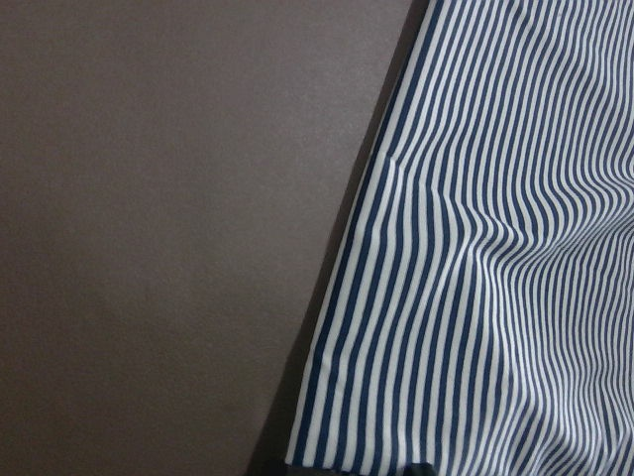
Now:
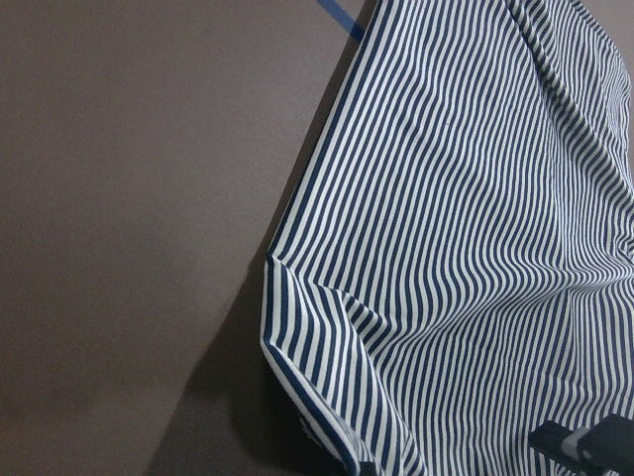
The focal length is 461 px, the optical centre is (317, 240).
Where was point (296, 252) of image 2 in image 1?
[406, 148]
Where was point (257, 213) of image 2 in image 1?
[359, 98]
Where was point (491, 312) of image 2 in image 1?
[615, 234]
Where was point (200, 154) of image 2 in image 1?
[295, 21]
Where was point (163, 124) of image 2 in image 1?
out of view
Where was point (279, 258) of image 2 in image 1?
[389, 154]
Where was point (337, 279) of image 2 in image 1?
[451, 182]
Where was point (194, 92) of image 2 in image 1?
out of view
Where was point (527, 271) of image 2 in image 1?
out of view
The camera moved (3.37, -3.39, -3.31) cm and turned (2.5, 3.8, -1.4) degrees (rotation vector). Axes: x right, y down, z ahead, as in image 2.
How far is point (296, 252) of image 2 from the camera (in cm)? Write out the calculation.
Match in image 1: (406, 148)
Lens distortion: small
Without the rotation = (406, 148) rotated by (-2.5, -3.8, 1.4) degrees = (376, 171)
Parallax in y = 171 - 252 = -81 px
Pixels from centre = 171 - 240 = -69 px
Depth = (focal length · move down - pixels from centre · move ahead) / parallax = (461 · (-3.39) - (-69) · (-3.31)) / (-81) = (-1562.79 - 228.39) / (-81) = -1791.18 / (-81) = 22.1 cm
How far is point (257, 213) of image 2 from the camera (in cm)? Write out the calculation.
Match in image 1: (359, 98)
Lens distortion: small
Without the rotation = (359, 98) rotated by (-2.5, -3.8, 1.4) degrees = (331, 121)
Parallax in y = 121 - 213 = -92 px
Pixels from centre = 121 - 240 = -119 px
Depth = (focal length · move down - pixels from centre · move ahead) / parallax = (461 · (-3.39) - (-119) · (-3.31)) / (-92) = (-1562.79 - 393.89) / (-92) = -1956.68 / (-92) = 21.3 cm
